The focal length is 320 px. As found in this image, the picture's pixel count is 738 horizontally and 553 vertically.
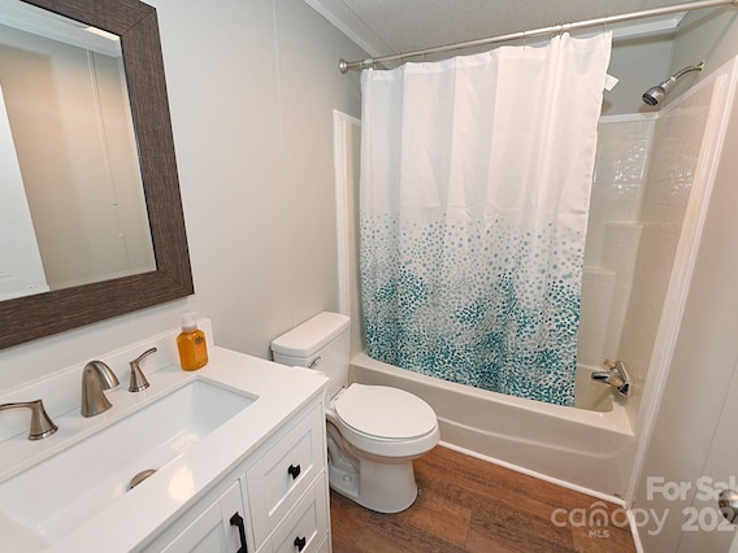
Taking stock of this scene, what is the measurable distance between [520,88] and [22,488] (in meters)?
2.02

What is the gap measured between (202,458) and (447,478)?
4.55ft

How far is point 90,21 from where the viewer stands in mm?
789

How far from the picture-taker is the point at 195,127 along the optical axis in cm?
103

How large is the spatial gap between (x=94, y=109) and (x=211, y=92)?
0.36m

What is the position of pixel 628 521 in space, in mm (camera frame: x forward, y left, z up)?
(1429, -1139, -1077)

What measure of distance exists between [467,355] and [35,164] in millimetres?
1834

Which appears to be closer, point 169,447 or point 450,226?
point 169,447

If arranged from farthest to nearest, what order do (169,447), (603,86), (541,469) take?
(541,469) → (603,86) → (169,447)

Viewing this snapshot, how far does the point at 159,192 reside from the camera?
0.95 metres

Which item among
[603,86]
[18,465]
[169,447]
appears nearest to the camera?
[18,465]

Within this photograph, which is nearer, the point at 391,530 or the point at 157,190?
the point at 157,190

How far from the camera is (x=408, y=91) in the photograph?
1.61 meters

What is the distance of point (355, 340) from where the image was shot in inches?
80.9

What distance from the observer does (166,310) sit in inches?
40.1

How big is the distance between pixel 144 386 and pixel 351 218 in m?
1.31

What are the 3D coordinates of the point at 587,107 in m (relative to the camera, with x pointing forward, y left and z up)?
(1.35, -0.91, 0.70)

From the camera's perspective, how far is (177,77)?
97 cm

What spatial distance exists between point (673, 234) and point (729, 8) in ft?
2.54

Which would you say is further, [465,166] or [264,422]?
[465,166]

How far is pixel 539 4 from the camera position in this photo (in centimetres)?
149

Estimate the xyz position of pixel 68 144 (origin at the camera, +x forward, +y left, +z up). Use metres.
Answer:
(0.80, 0.75, 0.33)

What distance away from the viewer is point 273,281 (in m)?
1.41
